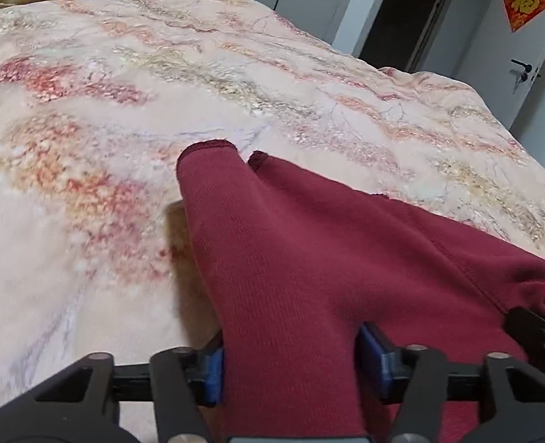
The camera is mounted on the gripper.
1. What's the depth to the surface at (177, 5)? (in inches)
45.3 in
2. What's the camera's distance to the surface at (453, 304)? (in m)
0.179 m
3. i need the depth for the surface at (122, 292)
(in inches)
7.2 in
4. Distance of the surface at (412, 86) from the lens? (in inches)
50.2 in
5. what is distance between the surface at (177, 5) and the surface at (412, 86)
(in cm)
89.4 cm
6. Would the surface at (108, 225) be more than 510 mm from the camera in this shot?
Nope
